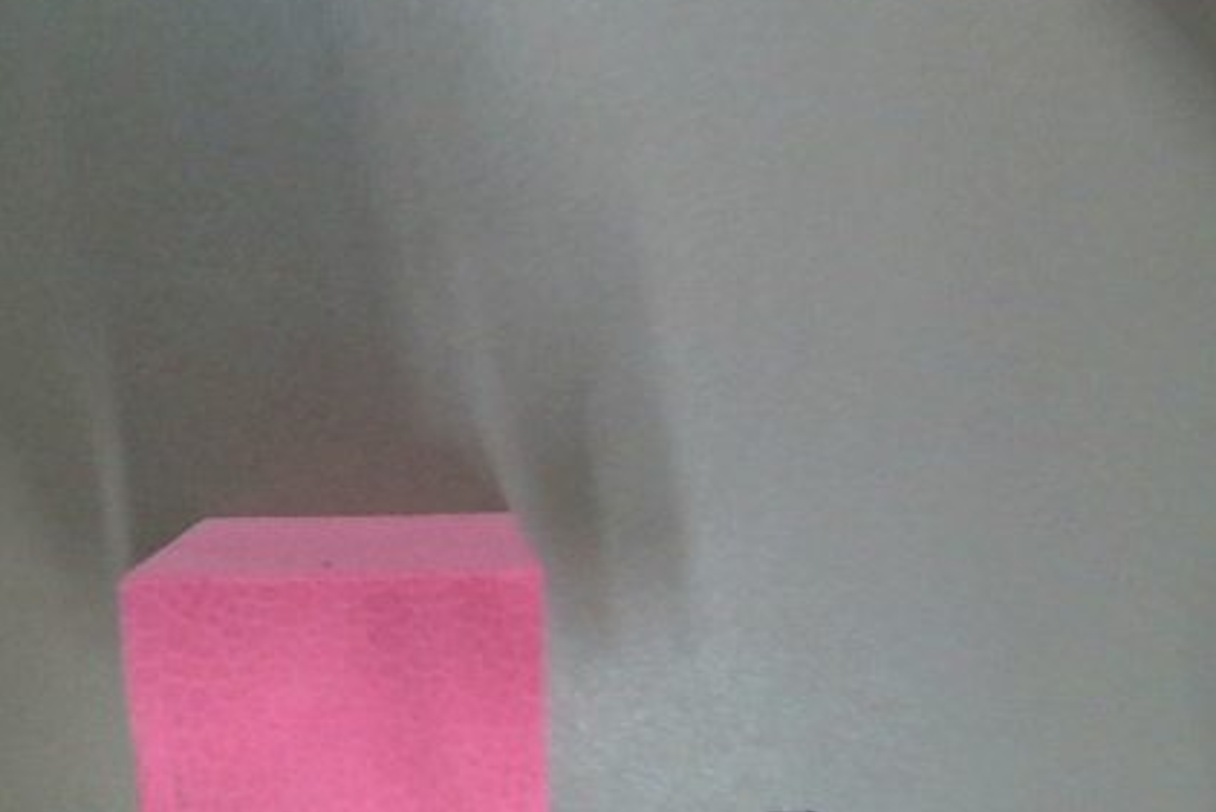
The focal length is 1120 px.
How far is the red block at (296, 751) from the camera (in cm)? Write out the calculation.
Real span ≈ 5.7 cm
Opposite edges: (136, 757), (543, 742)
Span in the image = √((543 - 136)² + (757 - 742)²) = 407 px
Distance = focal length × real span / span in the image = 1120 × 5.7 / 407 = 15.7 cm
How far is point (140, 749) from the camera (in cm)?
15.5
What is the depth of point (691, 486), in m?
0.219
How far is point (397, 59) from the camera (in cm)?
21.0
